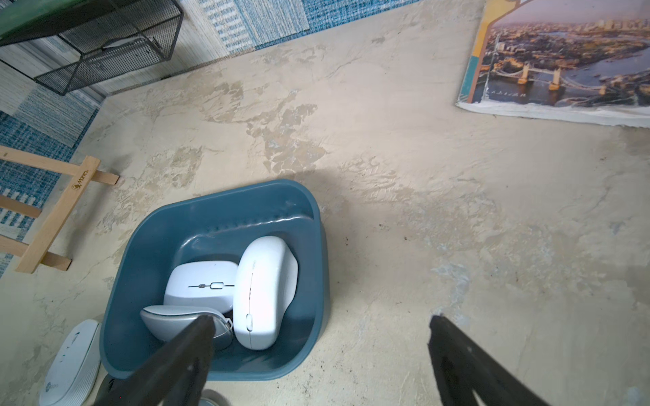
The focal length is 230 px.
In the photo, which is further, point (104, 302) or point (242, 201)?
point (104, 302)

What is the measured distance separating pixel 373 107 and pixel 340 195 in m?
0.136

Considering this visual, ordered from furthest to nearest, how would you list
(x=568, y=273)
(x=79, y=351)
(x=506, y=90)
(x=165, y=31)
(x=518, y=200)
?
(x=165, y=31), (x=79, y=351), (x=506, y=90), (x=518, y=200), (x=568, y=273)

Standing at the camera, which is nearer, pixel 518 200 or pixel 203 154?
pixel 518 200

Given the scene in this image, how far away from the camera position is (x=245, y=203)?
27.4 centimetres

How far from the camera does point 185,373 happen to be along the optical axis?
79 mm

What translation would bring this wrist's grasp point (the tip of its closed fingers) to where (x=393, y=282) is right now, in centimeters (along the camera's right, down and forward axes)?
(7.3, 2.7, 13.7)

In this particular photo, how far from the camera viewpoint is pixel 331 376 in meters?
0.218

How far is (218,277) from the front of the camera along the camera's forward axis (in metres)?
0.270

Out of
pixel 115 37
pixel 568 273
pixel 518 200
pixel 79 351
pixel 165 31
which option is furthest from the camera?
pixel 115 37

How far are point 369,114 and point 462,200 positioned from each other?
163 mm

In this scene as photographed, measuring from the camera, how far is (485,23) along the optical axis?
0.311 meters

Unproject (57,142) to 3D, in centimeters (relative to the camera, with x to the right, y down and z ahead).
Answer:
(-67.4, -13.9, 58.1)

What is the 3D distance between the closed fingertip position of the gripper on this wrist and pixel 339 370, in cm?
15.9

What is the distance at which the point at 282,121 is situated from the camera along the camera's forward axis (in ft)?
1.246

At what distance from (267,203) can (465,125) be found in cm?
25.3

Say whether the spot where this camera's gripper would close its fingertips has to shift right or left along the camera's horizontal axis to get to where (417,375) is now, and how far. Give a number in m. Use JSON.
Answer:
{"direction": "right", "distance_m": 0.084}

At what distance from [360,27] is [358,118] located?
0.657 ft

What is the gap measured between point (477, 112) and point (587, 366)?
24.0 centimetres

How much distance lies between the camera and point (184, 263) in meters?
0.296

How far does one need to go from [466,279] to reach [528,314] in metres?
0.049

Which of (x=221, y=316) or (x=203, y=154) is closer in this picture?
(x=221, y=316)

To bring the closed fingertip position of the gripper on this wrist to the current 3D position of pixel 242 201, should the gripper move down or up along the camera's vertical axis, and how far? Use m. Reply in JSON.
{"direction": "up", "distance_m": 0.050}

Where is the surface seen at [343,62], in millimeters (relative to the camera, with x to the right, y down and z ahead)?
(39, -221, 390)

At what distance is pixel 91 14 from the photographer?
43.9 centimetres

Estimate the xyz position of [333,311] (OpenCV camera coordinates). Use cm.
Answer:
(1.3, 10.8, 23.9)

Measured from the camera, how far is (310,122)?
357 mm
